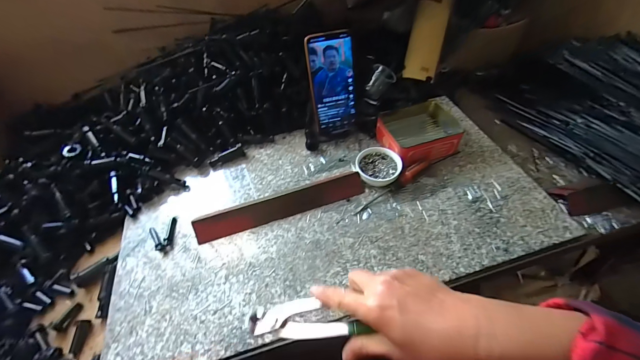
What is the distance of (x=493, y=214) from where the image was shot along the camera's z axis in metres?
0.417

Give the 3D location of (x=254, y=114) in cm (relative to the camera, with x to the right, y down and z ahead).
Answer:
(-12.4, -12.4, 52.8)

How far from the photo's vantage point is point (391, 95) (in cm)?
56.2

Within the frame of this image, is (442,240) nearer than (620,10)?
Yes

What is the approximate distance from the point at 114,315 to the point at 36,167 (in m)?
0.295

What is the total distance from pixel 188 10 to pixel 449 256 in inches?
26.13

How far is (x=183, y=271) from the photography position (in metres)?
0.385

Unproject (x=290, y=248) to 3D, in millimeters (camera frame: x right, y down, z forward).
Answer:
(-42, 97, 397)

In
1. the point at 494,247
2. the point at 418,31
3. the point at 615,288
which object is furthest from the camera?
the point at 615,288

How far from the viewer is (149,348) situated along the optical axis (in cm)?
32.7

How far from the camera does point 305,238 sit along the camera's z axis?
1.333 feet

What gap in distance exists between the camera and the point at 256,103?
53.3cm

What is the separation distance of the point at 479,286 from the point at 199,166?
0.820 m

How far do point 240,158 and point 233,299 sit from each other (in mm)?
255

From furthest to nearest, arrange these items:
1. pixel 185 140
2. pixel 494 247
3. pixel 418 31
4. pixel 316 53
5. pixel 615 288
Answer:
pixel 615 288 → pixel 418 31 → pixel 185 140 → pixel 316 53 → pixel 494 247

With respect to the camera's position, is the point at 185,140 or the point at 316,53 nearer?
the point at 316,53

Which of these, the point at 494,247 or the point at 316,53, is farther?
the point at 316,53

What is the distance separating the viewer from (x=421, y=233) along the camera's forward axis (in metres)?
0.403

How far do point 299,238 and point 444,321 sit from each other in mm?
224

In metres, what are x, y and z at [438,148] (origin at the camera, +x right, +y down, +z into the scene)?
(0.198, -0.052, 0.468)

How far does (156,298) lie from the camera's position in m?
0.363

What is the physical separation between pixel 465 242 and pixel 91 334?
51.5 centimetres

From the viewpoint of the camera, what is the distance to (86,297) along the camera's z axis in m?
0.398
